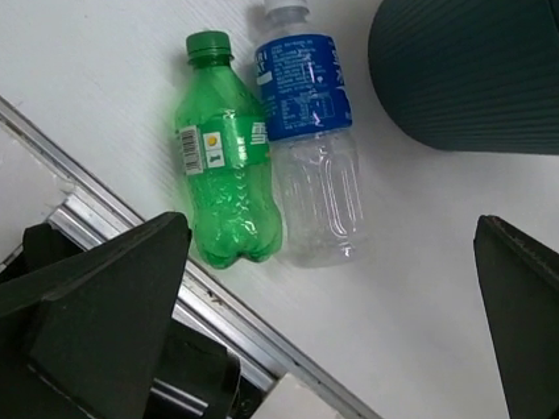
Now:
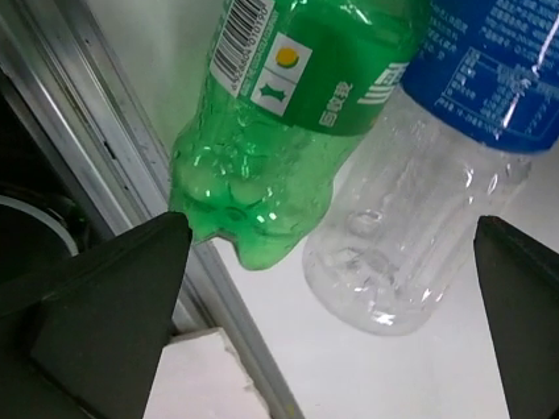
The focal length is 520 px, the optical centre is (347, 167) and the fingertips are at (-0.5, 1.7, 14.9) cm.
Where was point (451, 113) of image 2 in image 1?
[293, 129]
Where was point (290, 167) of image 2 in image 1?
[244, 187]
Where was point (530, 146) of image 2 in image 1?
[337, 122]
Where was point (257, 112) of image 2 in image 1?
[214, 170]
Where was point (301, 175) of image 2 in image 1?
[251, 188]
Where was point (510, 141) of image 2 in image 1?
[326, 123]
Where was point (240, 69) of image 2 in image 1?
[198, 159]
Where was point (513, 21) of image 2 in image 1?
[286, 81]
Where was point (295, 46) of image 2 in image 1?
[212, 134]
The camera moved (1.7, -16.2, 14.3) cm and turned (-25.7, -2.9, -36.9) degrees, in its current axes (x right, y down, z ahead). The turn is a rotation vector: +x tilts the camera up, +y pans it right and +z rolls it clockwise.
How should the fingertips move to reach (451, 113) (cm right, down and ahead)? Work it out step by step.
In image 1: (293, 129)
Lens distortion: small
Corrected for the turn = (293, 129) rotated by (25.7, 2.9, 36.9) degrees = (432, -135)
Parallax in y = -135 - 113 = -248 px
Pixels from centre = -135 - 167 = -302 px
Depth = (focal length * move down - pixels from centre * move ahead) / parallax = (520 * (-16.2) - (-302) * 14.3) / (-248) = (-8424 - (-4318.6)) / (-248) = -4105.4 / (-248) = 16.6 cm
Right of the camera = (x - centre x) * depth / focal length = (451 - 347) * 16.6 / 520 = 3.3 cm
Down from the camera = (y - centre y) * depth / focal length = (113 - 167) * 16.6 / 520 = -1.7 cm
From the fingertips = (right, down, depth) - fingertips = (3.3, -1.7, 16.6) - (-0.5, 1.7, 14.9) = (3.8, -3.4, 1.7) cm
Between the fingers? no
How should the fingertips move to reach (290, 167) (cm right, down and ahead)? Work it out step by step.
In image 1: (244, 187)
Lens distortion: small
Corrected for the turn = (244, 187) rotated by (25.7, 2.9, 36.9) degrees = (348, -109)
Parallax in y = -109 - 167 = -276 px
Pixels from centre = -109 - 167 = -276 px
Depth = (focal length * move down - pixels from centre * move ahead) / parallax = (520 * (-16.2) - (-276) * 14.3) / (-276) = (-8424 - (-3946.8)) / (-276) = -4477.2 / (-276) = 16.2 cm
Right of the camera = (x - centre x) * depth / focal length = (290 - 347) * 16.2 / 520 = -1.8 cm
Down from the camera = (y - centre y) * depth / focal length = (167 - 167) * 16.2 / 520 = 0.0 cm
From the fingertips = (right, down, depth) - fingertips = (-1.8, 0.0, 16.2) - (-0.5, 1.7, 14.9) = (-1.3, -1.7, 1.3) cm
Between the fingers? no
